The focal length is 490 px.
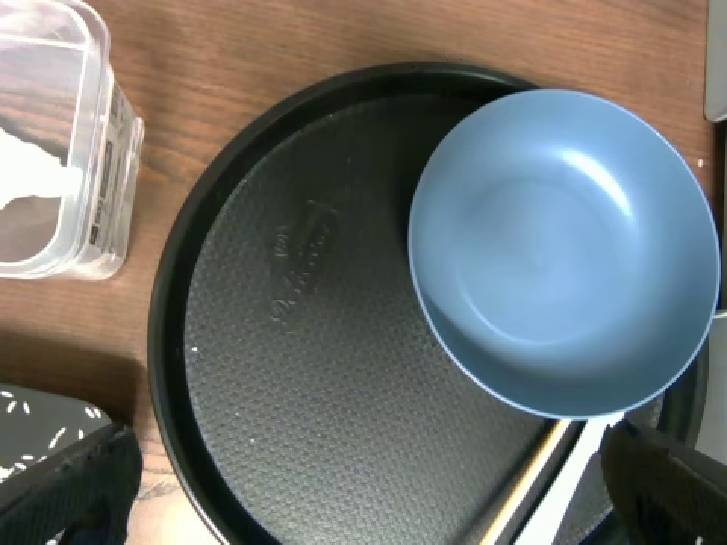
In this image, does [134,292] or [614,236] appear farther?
[614,236]

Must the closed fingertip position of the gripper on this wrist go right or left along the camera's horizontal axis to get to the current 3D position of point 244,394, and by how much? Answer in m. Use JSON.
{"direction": "left", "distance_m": 0.074}

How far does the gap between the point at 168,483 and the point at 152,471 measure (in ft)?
0.040

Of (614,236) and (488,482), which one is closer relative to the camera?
(488,482)

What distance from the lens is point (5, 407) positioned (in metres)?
0.288

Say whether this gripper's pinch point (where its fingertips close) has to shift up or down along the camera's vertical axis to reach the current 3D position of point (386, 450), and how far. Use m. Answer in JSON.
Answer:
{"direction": "down", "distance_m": 0.079}

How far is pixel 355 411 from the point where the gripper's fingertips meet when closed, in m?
0.224

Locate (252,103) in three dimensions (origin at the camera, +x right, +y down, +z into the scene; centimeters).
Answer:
(-7.6, -11.5, 33.5)

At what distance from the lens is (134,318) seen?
308 millimetres

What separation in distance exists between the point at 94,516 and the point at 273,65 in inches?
12.51

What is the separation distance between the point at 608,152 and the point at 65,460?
34.7 centimetres

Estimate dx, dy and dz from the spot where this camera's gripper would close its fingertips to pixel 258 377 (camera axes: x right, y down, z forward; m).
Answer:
(-0.066, 0.032, 0.213)

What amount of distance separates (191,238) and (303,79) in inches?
5.33

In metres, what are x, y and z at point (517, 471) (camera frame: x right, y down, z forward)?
(0.101, 0.131, 0.319)

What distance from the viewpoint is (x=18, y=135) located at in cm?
31.4

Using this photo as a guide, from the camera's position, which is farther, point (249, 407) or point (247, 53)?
point (247, 53)

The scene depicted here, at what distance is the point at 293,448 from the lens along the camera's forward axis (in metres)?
0.305

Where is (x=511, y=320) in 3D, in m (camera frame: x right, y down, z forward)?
(0.100, 0.032, 0.330)

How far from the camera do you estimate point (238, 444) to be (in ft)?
0.988

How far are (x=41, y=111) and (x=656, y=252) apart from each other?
1.366ft

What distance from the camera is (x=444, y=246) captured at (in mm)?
325

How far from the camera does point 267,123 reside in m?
0.313

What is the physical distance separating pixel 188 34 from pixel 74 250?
0.612 ft

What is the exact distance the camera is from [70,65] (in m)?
0.320

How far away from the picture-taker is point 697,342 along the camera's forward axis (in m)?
0.290
